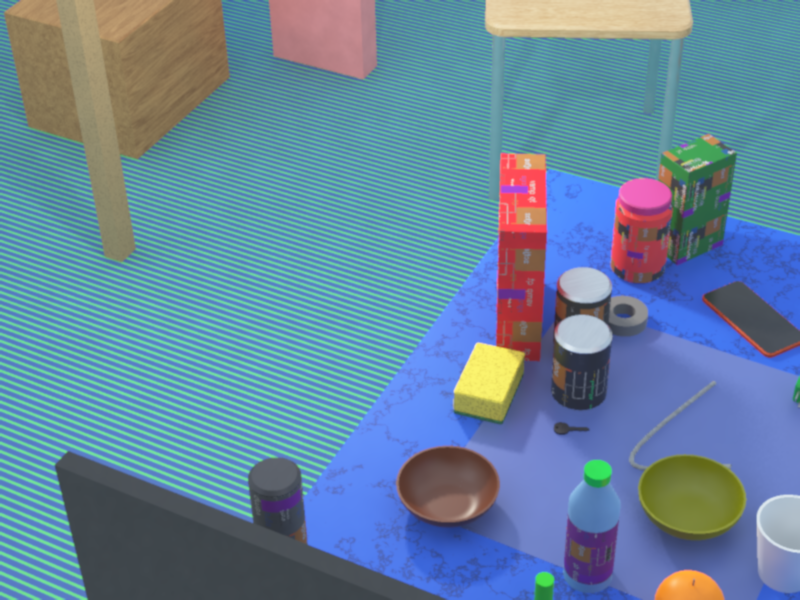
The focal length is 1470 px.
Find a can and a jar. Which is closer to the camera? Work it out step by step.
Can: at (581, 362), depth ≈ 188.0 cm
Jar: at (641, 231), depth ≈ 207.3 cm
Comparison: 188.0 < 207.3
Closer: can
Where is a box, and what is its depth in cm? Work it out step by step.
Position in the image: (697, 195)
Edges: (682, 262), (701, 137)
Apparent size = √((701 − 682)² + (262 − 137)²) = 126 px
Actual size ≈ 18.5 cm
Depth = focal length × actual size / apparent size = 1470 × 18.5 / 126 = 215.8 cm
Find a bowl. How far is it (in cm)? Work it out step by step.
Position in the image: (691, 496)
Edges: (639, 497), (745, 497)
Apparent size = 745 − 639 = 106 px
Actual size ≈ 12.7 cm
Depth = focal length × actual size / apparent size = 1470 × 12.7 / 106 = 176.1 cm
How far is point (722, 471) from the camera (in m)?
1.81
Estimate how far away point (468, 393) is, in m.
1.91
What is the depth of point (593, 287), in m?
1.96
